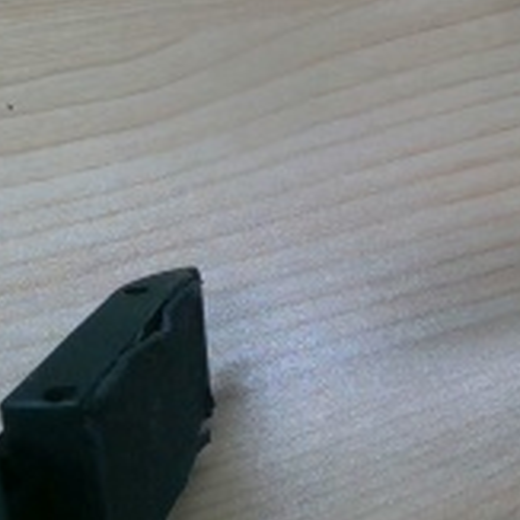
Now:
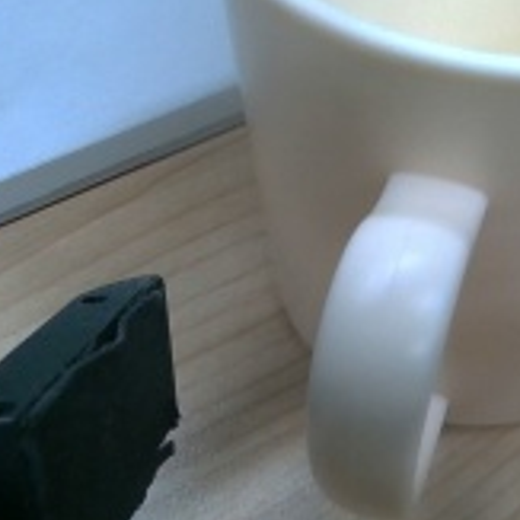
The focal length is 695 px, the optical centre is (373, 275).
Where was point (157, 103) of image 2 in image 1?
out of view
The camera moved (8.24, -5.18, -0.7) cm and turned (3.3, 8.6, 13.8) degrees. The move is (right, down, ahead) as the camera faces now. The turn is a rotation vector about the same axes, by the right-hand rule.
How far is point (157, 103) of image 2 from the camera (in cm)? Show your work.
Same point in image 1: out of view, so can't triangulate
Depth by eye ≈ 16.9 cm
